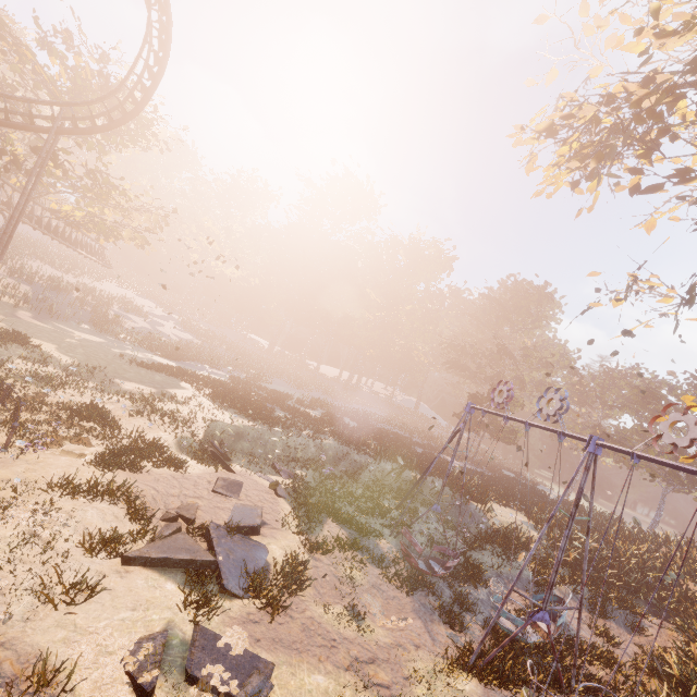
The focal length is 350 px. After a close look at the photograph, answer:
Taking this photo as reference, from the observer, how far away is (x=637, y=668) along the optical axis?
1126 cm

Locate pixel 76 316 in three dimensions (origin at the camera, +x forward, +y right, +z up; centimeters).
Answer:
(3191, -2488, 294)

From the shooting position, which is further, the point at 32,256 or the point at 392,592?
the point at 32,256

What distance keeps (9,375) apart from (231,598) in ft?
46.8

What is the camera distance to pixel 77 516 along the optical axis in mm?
8008

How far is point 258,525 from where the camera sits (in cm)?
1088

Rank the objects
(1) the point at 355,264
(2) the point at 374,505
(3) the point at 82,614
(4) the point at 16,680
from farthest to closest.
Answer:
(1) the point at 355,264 > (2) the point at 374,505 > (3) the point at 82,614 > (4) the point at 16,680

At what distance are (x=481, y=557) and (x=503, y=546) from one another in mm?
2019

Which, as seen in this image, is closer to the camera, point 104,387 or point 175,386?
point 104,387

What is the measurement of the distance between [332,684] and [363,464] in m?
15.1

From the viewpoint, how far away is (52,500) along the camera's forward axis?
814 centimetres

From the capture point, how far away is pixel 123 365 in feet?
75.7

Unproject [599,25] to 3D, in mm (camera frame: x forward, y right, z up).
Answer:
(14492, 10439, 13428)

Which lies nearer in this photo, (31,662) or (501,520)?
(31,662)

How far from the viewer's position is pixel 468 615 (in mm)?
10891

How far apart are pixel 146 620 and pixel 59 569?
190 cm

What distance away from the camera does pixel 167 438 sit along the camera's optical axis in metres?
14.6

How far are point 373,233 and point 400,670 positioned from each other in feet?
221

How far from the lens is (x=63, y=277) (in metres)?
41.9

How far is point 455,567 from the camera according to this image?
518 inches

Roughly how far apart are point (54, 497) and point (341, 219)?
67906mm

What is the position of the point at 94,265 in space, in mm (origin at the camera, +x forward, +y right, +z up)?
(56250, -41045, 13447)

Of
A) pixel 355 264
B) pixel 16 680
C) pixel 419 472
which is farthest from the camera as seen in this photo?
pixel 355 264
